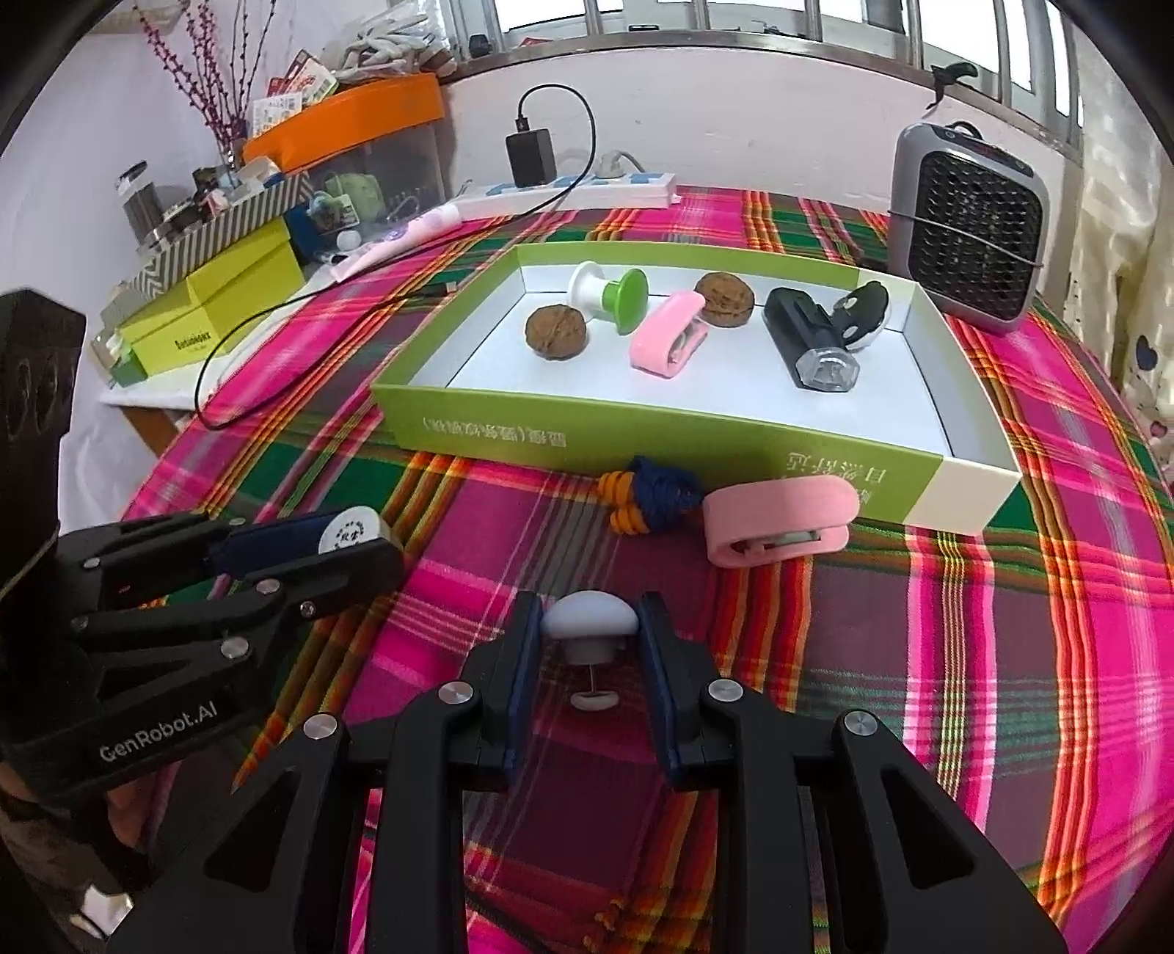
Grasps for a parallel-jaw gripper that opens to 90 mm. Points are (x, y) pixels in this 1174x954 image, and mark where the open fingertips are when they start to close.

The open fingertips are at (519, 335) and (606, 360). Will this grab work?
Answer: Yes

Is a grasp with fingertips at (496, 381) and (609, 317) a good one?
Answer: No

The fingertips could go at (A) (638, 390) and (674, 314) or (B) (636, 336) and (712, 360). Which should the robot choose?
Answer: B

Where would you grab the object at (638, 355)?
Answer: [[605, 358], [720, 370]]

